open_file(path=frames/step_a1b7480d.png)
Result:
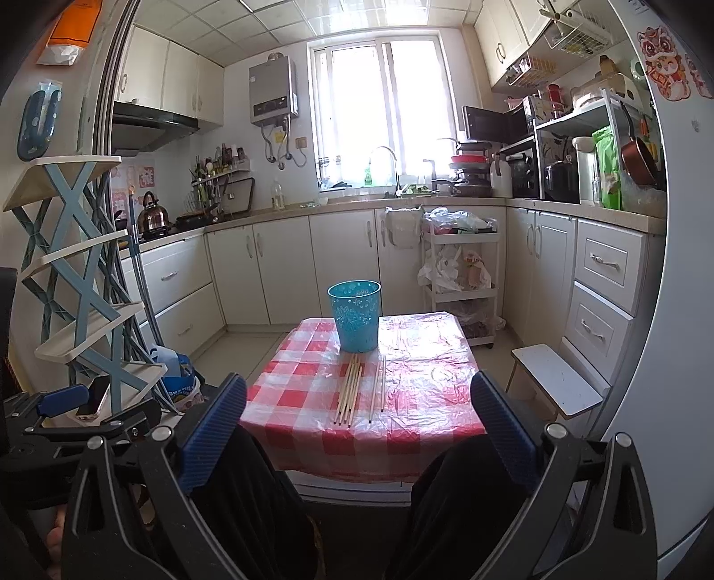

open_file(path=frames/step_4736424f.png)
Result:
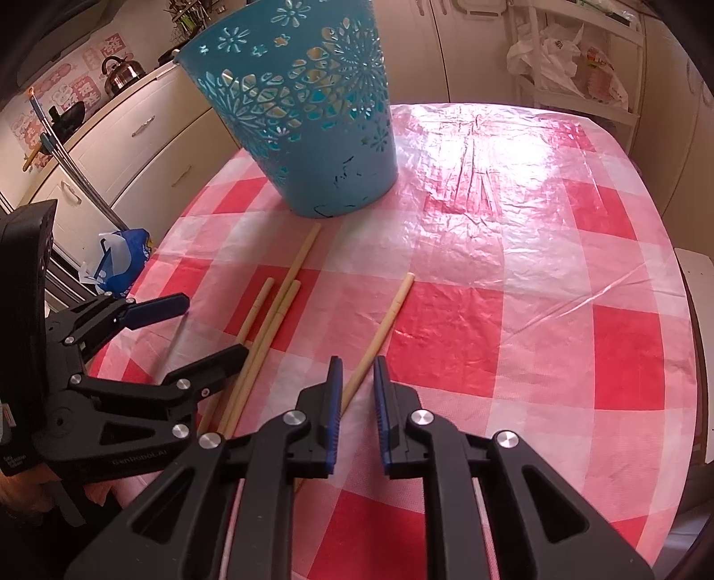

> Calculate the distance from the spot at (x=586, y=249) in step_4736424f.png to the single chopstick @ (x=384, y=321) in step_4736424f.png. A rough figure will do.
My estimate is 14 cm.
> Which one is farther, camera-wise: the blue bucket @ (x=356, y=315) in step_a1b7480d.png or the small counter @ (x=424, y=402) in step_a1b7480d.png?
The blue bucket is deeper.
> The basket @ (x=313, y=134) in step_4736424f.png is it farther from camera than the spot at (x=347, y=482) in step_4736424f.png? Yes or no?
Yes.
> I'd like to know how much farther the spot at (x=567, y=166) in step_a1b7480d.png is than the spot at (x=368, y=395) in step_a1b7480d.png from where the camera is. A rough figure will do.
That's about 36 cm.
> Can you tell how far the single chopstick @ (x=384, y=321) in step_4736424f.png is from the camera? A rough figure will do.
Maybe 14 cm.
